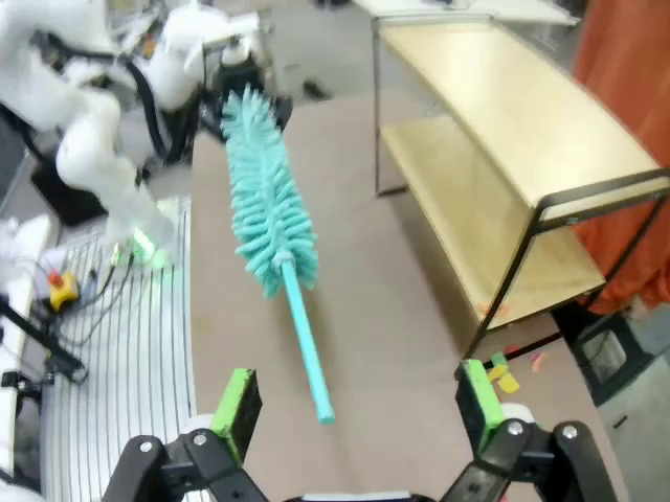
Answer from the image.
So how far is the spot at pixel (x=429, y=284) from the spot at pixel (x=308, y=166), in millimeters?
They're about 392 mm apart.

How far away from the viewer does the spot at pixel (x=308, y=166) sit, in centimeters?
It's 82.8 cm away.

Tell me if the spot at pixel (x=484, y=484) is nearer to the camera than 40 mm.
no

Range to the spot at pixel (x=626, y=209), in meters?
It's roughly 0.510 m from the lens.

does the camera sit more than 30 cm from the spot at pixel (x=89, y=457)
yes

